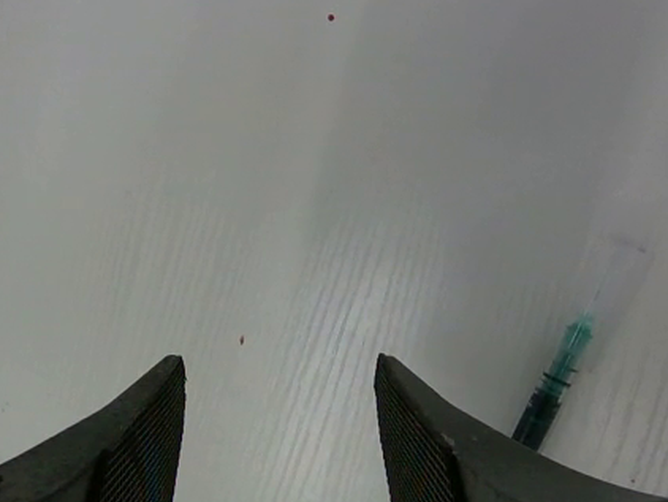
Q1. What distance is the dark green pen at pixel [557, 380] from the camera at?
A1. 210 mm

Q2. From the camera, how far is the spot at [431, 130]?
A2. 237 mm

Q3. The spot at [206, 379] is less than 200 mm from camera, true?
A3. no

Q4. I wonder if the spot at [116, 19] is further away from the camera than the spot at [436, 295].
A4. yes

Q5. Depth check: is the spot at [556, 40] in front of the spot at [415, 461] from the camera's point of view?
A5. no

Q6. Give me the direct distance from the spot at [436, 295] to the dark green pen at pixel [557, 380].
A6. 51 mm

